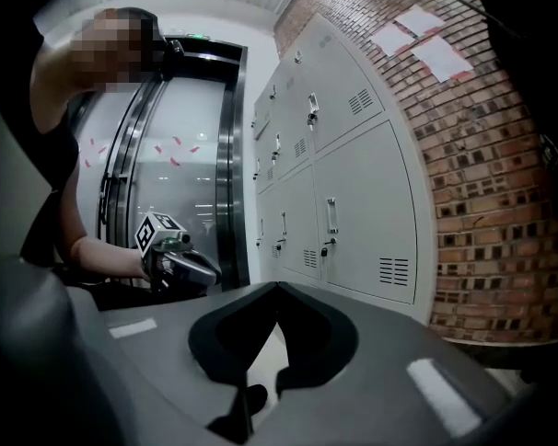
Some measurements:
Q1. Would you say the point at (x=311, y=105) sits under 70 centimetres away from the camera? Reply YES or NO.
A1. YES

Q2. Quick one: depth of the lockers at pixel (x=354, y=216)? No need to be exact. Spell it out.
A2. Thirty-five centimetres

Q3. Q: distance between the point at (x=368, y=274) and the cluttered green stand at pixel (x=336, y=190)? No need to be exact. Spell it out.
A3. No cluttered green stand in view

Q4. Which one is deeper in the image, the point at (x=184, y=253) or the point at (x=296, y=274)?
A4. The point at (x=296, y=274)

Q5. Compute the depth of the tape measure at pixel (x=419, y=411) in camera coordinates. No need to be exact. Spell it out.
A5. No tape measure visible

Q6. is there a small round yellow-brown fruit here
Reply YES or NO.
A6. NO

